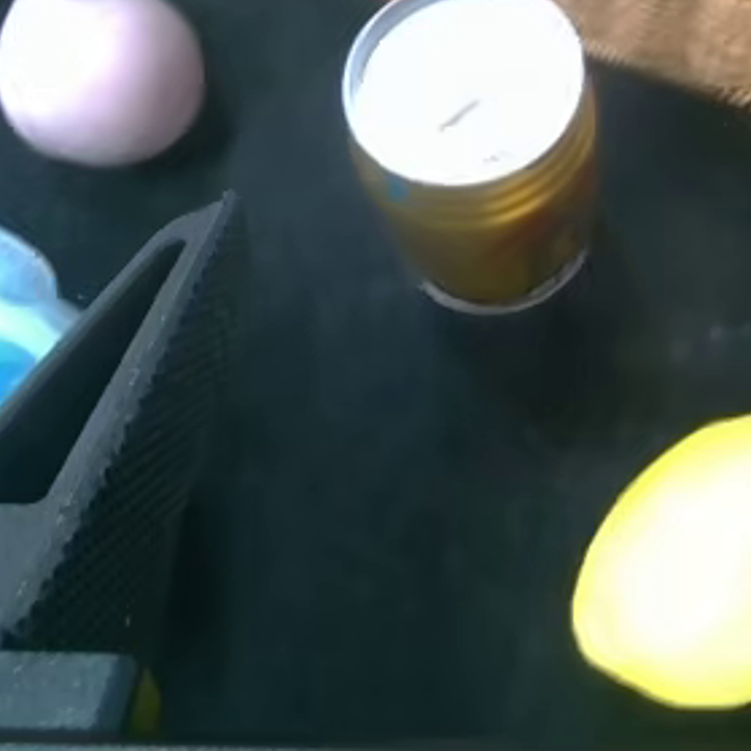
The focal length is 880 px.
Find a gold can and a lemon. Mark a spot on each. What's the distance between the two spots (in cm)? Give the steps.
Gold can: at (464, 87), depth ≈ 21.5 cm
Lemon: at (733, 580), depth ≈ 20.3 cm
Offset across the image ≈ 13.3 cm
Depth offset = 21.5 - 20.3 = 1.2 cm
Total distance = √(offset across the image² + depth offset²) = √(13.3² + 1.2²) = 13.4 cm
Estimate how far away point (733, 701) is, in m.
0.206
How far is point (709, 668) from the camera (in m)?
0.204
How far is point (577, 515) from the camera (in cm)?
26.2
